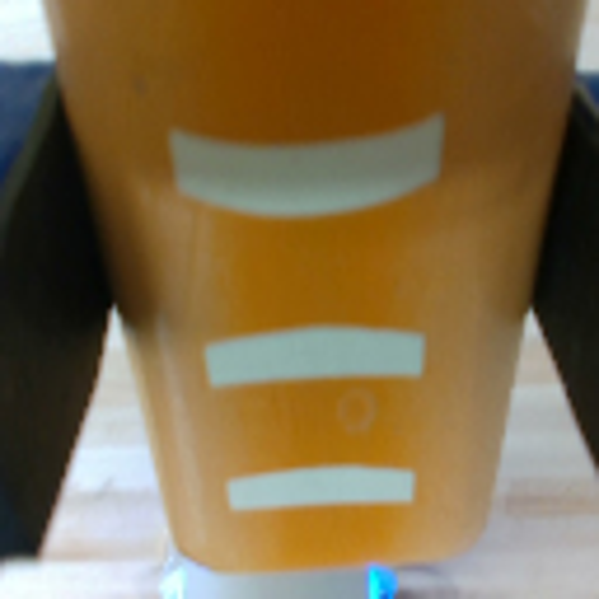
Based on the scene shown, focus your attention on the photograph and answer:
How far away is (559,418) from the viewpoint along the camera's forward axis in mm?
400

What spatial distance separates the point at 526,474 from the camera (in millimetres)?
428

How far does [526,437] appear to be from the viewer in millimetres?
410

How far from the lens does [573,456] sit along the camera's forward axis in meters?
0.417

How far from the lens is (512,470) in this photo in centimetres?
42.6

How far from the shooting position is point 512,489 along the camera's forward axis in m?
0.436

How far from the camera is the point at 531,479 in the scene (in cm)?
43.1

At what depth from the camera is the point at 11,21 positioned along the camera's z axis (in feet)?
0.887
